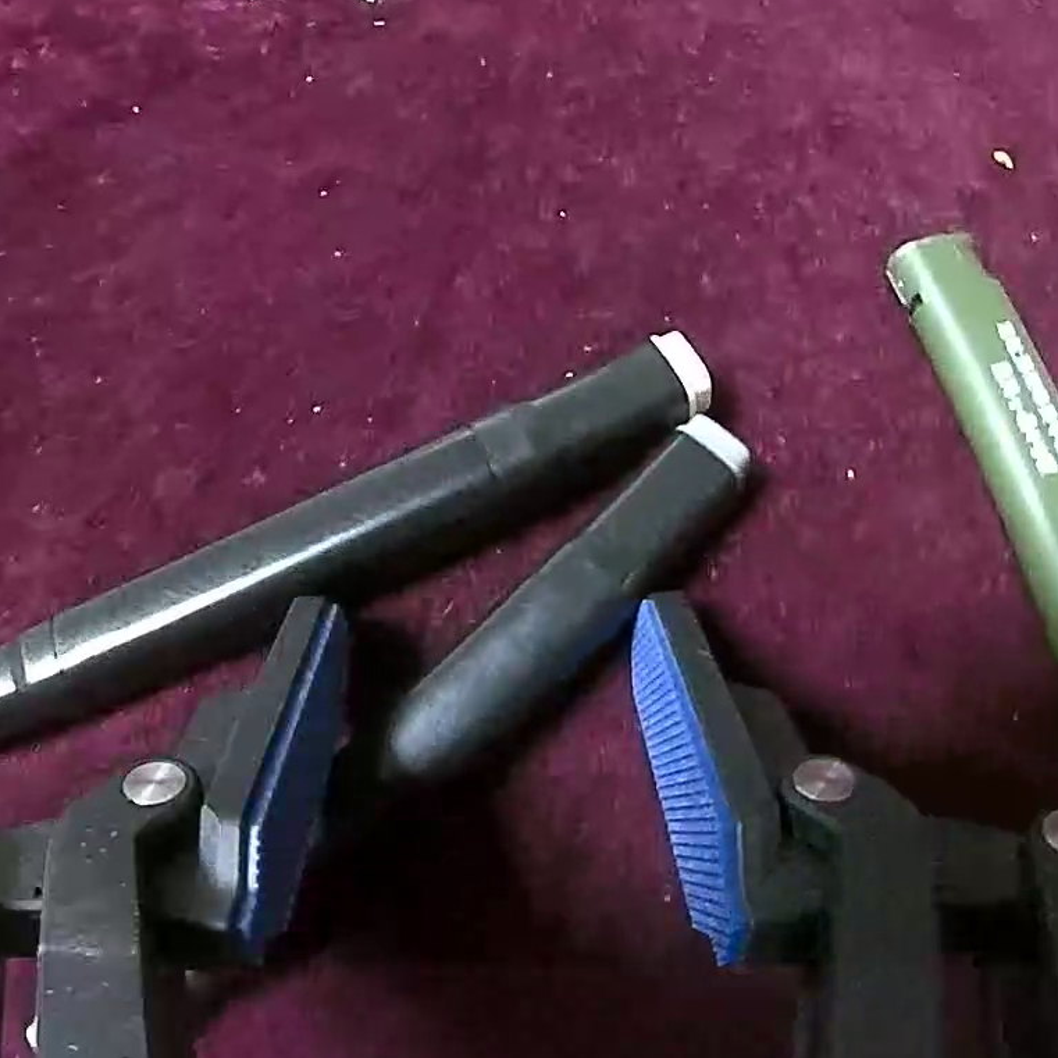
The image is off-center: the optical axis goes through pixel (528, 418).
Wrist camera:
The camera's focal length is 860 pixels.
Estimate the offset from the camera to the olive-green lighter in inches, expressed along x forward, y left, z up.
[4.7, -3.4, -0.4]
